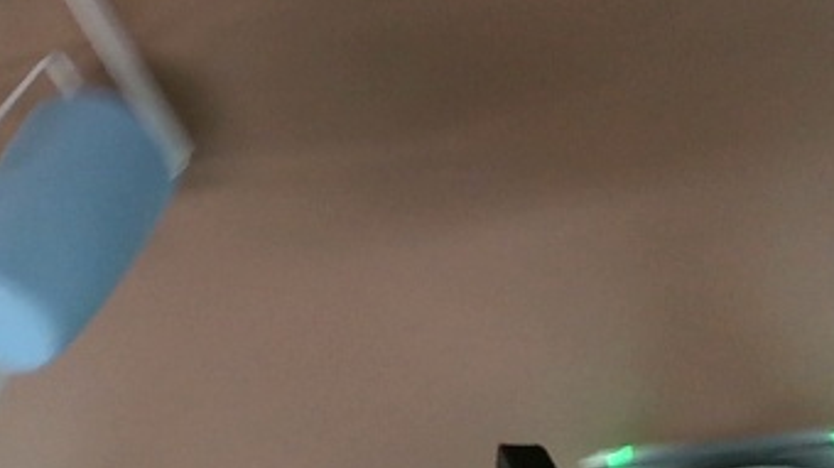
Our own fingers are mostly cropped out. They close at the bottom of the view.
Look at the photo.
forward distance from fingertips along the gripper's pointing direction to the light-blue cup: 234 mm
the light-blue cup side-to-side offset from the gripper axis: 74 mm left
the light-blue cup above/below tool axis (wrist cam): 5 mm up
